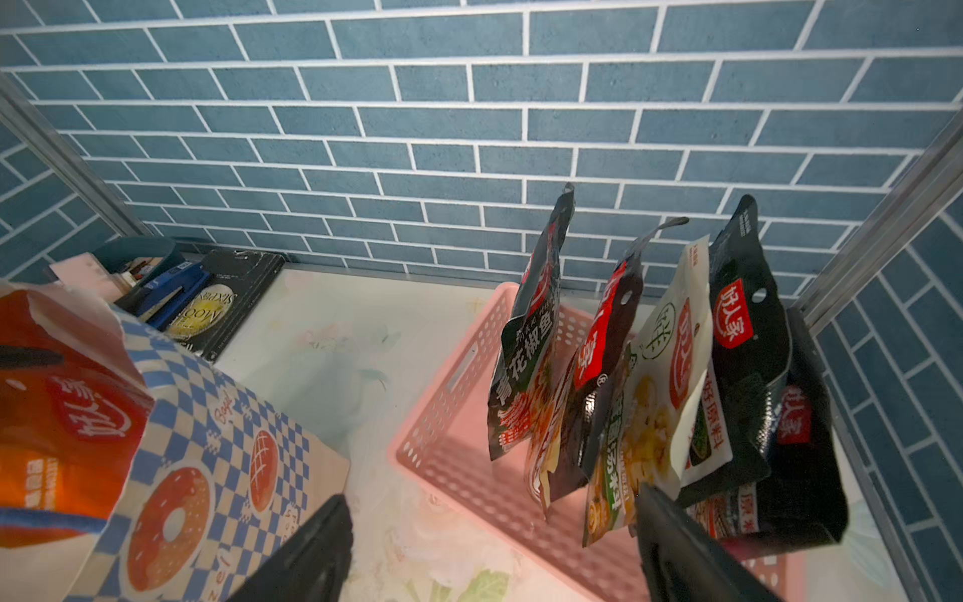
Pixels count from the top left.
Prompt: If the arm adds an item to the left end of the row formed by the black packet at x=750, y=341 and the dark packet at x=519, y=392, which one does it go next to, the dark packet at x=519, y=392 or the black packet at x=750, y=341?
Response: the dark packet

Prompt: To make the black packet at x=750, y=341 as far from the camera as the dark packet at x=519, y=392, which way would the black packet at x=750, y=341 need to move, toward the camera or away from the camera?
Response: away from the camera

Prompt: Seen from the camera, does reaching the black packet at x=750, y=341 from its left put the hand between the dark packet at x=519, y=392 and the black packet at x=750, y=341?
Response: yes

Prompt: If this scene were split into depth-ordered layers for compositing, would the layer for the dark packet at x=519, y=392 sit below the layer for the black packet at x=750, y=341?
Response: yes

